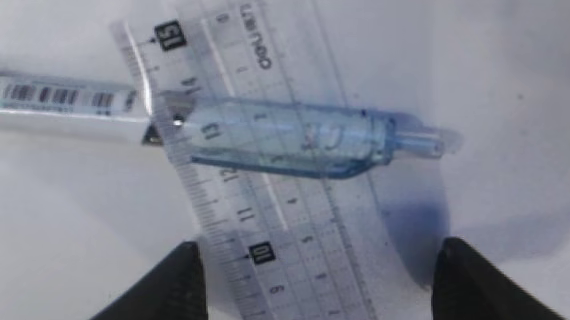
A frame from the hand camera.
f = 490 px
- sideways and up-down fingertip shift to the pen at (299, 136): Left by 0.1 inches and up by 1.3 inches.
